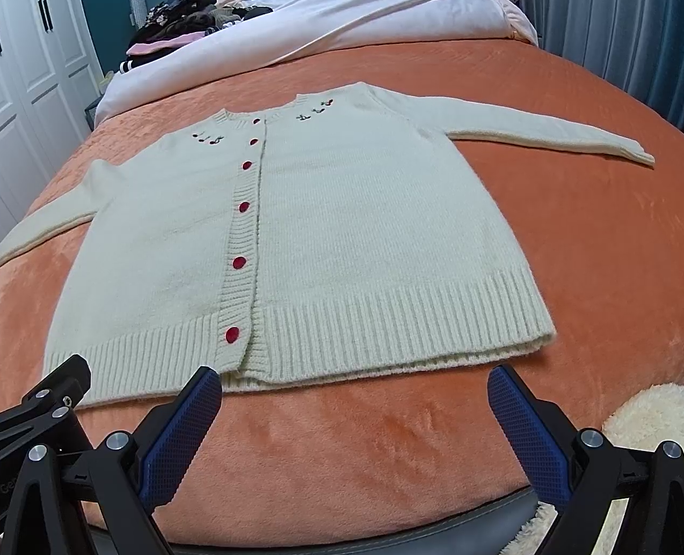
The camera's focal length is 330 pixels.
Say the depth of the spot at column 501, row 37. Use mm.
1021 mm.
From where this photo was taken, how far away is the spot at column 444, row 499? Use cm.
15.6 cm.
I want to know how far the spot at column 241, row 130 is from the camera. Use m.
0.480 m.
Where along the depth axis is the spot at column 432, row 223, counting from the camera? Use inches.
11.4 in.
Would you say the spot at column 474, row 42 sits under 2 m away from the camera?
Yes.
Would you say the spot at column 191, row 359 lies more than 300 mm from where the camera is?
No.
